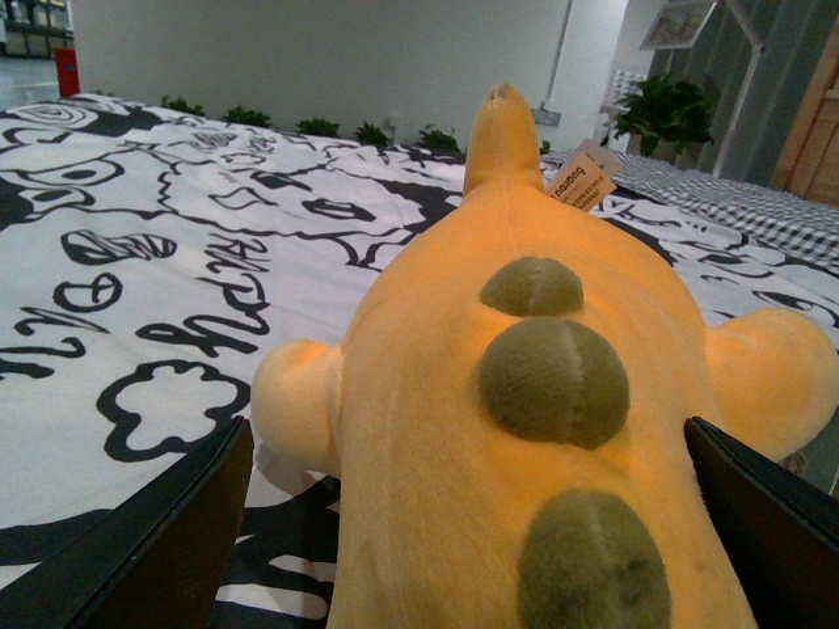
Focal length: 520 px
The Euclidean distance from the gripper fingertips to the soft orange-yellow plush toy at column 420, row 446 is 1.5 cm.
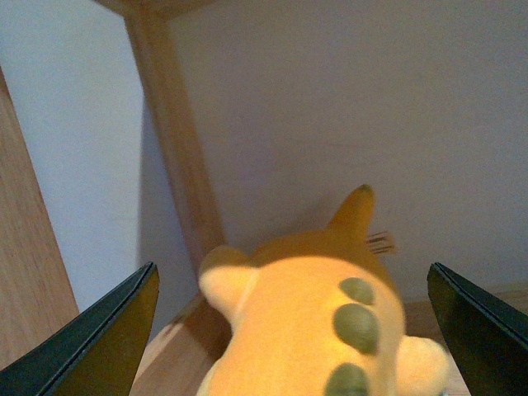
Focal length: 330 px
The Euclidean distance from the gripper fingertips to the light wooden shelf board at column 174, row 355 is 19.8 cm.
